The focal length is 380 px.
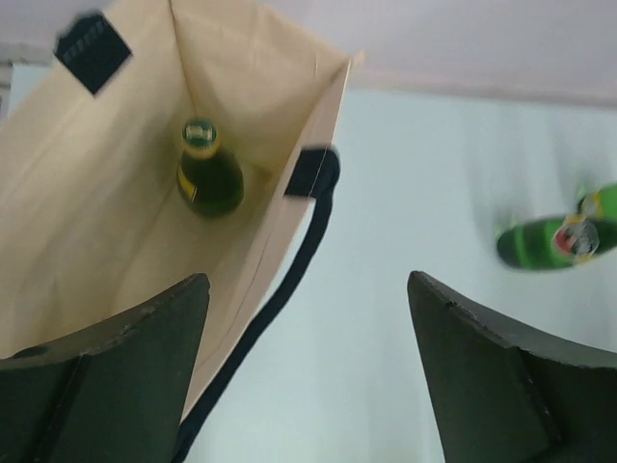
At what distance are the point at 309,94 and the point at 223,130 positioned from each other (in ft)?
0.440

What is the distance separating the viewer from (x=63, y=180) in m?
0.249

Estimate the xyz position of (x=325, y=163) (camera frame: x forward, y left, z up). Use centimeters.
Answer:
(23.2, -0.8, 4.4)

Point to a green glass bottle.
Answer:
(207, 174)

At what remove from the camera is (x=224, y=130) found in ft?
1.215

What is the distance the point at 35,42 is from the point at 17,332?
1.224 ft

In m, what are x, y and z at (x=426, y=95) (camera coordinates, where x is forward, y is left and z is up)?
(0.542, -0.166, 0.200)

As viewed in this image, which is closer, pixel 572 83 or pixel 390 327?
pixel 390 327

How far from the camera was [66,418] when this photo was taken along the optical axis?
6.4cm

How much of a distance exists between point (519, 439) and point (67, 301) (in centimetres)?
37.6

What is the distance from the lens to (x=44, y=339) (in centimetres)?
32.6

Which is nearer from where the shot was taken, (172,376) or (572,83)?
(172,376)

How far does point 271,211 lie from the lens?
0.259 m

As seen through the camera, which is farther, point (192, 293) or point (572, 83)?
point (572, 83)

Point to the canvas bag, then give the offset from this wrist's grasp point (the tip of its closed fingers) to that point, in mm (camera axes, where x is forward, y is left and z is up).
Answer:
[87, 203], offset (143, 174, 42)

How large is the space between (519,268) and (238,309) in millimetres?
416

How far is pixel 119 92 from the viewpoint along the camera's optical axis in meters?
0.248

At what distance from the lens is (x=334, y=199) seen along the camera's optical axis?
19.27 inches

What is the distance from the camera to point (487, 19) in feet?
1.412
